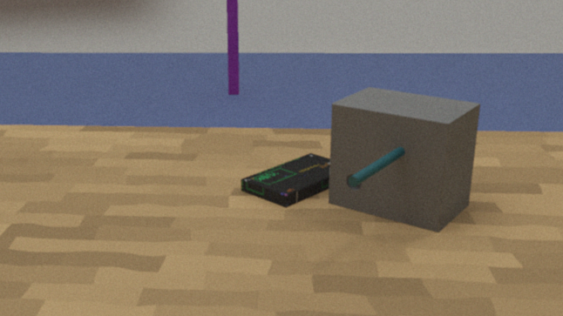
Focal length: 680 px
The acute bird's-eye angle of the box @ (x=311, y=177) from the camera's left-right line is 48°.
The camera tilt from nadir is 70°.
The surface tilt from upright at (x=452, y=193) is 0°.
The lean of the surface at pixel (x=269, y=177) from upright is 90°.
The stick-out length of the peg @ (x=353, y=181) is 0.066 metres.
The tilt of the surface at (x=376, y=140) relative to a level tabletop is 90°.
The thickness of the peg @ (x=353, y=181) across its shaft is 0.007 metres.
